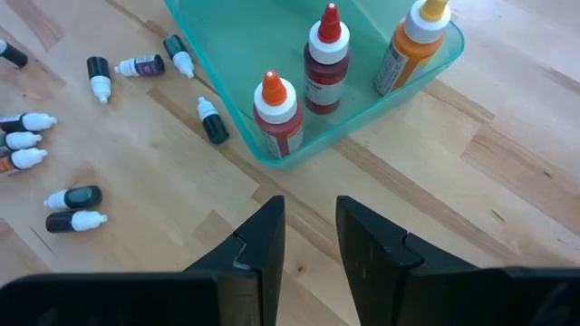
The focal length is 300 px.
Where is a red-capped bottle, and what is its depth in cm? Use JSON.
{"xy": [327, 49], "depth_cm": 19.4}
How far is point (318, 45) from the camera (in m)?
0.195
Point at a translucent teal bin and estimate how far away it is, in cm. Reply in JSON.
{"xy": [246, 34], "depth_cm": 31.3}
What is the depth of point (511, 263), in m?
0.242
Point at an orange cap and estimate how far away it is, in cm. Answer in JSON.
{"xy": [273, 87], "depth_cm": 17.3}
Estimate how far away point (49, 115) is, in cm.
29.2
